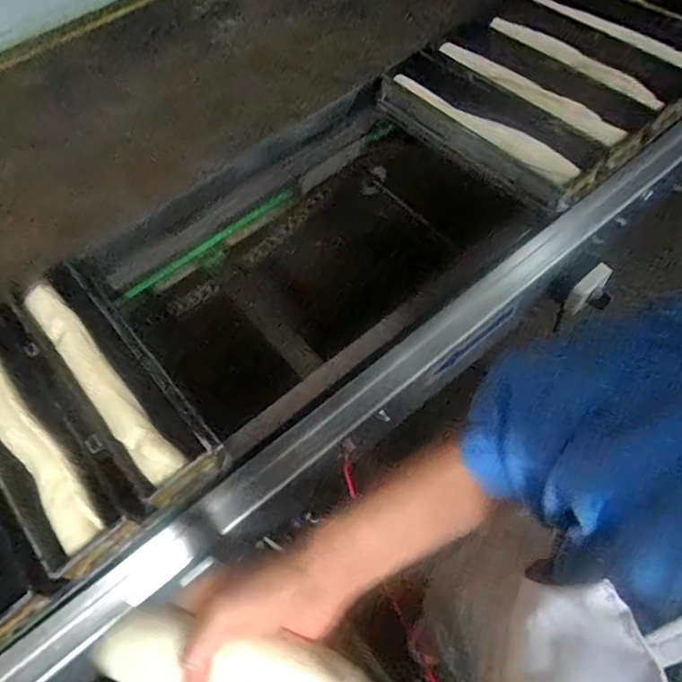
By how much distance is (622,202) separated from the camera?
80.6 centimetres

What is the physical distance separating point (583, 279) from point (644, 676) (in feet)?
2.127

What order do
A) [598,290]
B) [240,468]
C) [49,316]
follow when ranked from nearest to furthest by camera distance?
[240,468] → [49,316] → [598,290]

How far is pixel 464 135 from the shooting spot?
804mm

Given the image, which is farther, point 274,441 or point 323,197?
point 323,197

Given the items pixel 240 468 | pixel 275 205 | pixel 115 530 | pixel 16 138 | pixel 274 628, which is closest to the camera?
pixel 274 628

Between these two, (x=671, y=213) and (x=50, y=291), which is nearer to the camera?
(x=50, y=291)

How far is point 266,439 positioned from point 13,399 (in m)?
0.324

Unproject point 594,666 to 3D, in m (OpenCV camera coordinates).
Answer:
(0.127, 0.163, 0.265)

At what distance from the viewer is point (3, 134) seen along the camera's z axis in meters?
1.810

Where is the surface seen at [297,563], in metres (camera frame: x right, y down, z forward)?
(-0.029, 0.148, 0.350)

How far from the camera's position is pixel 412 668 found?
2.322 ft

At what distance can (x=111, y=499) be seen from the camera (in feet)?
1.944

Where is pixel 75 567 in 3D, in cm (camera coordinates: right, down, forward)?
(-28.5, 24.3, 56.7)

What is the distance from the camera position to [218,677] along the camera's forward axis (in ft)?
1.087

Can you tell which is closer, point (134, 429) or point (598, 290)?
point (134, 429)

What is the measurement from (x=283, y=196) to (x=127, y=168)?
89.4 cm

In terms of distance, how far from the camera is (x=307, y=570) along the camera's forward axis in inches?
13.81

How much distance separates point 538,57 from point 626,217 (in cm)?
29.6

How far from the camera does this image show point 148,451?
61.6 cm

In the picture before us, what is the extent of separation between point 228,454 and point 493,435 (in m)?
0.357

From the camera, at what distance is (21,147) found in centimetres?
186.0

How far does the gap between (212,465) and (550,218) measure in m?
0.605
